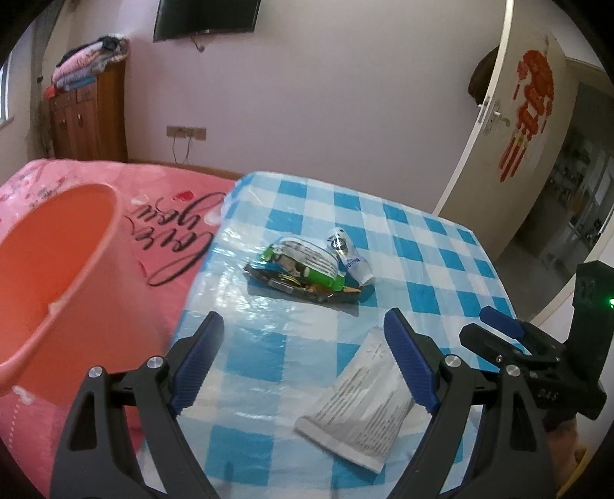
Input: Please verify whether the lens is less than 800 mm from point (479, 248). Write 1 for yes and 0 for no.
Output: 1
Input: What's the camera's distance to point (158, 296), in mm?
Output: 346 mm
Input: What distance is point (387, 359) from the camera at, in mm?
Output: 221 mm
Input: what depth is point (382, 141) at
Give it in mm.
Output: 1266 mm
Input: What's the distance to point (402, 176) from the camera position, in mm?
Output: 1393 mm
